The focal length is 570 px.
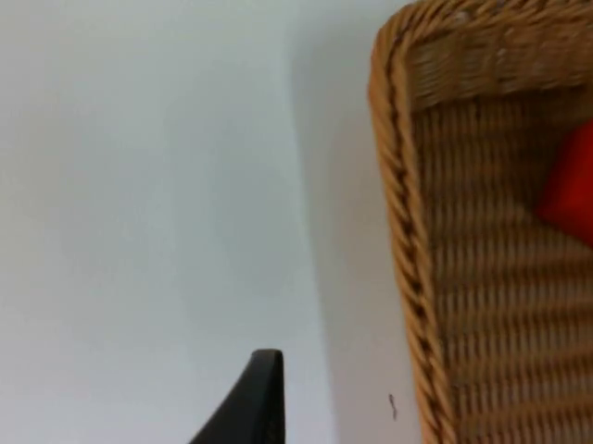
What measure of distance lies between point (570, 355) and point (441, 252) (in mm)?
87

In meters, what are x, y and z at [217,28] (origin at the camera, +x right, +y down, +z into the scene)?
(-0.044, -0.109, 0.305)

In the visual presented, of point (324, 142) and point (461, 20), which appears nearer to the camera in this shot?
point (461, 20)

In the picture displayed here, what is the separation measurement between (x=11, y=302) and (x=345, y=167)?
17.9 cm

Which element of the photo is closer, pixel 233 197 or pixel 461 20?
pixel 461 20

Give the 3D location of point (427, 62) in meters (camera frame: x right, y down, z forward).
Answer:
(0.060, -0.080, 0.268)

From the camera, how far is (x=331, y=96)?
31.0cm

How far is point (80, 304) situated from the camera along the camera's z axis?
0.917ft

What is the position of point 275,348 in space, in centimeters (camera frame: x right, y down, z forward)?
(-1.2, 5.9, 29.0)

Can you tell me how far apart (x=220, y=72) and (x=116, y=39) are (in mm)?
55

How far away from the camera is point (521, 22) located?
0.259 metres

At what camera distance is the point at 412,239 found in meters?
0.239

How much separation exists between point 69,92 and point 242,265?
12.3cm

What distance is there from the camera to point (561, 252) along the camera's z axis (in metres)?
0.304

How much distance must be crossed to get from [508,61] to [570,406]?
0.589 feet

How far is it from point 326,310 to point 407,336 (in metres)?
0.066

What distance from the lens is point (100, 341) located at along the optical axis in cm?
27.9

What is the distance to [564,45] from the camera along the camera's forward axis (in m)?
0.281

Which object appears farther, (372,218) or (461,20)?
(372,218)

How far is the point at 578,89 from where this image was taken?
1.043 ft

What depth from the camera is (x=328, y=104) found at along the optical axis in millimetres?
309
